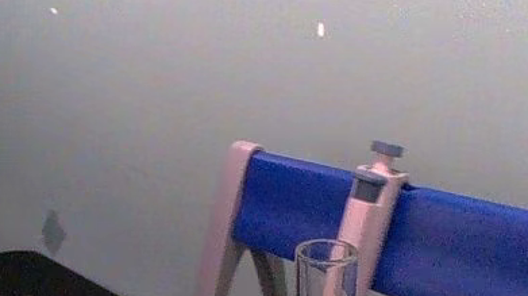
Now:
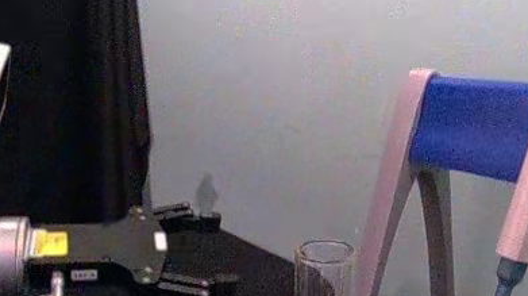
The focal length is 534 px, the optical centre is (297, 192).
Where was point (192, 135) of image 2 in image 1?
[34, 169]
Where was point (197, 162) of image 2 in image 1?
[41, 199]
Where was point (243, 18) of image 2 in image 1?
[80, 49]
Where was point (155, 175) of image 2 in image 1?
out of view
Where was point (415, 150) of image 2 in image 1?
[238, 230]
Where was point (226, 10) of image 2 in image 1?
[61, 38]
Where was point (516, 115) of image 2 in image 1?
[330, 204]
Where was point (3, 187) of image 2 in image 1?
out of view
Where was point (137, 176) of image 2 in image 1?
out of view
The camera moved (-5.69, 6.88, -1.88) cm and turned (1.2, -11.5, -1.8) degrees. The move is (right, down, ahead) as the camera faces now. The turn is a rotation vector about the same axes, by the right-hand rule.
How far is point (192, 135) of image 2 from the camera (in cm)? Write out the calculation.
Match in image 1: (34, 169)
Lens distortion: small
Without the rotation = (34, 169) rotated by (-1.2, 11.5, 1.8) degrees = (157, 175)
Parallax in y = 175 − 135 = 40 px
Pixels from centre = 175 − 192 = -17 px
Depth = (focal length × move down − pixels from centre × move ahead) ÷ parallax = (534 × 6.88 − (-17) × (-1.88)) ÷ 40 = (3673.92 − 31.96) ÷ 40 = 3641.96 ÷ 40 = 91.0 cm
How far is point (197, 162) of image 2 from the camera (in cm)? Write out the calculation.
Match in image 1: (41, 199)
Lens distortion: small
Without the rotation = (41, 199) rotated by (-1.2, 11.5, 1.8) degrees = (162, 203)
Parallax in y = 203 − 162 = 41 px
Pixels from centre = 203 − 192 = 11 px
Depth = (focal length × move down − pixels from centre × move ahead) ÷ parallax = (534 × 6.88 − 11 × (-1.88)) ÷ 41 = (3673.92 − (-20.68)) ÷ 41 = 3694.6 ÷ 41 = 90.1 cm
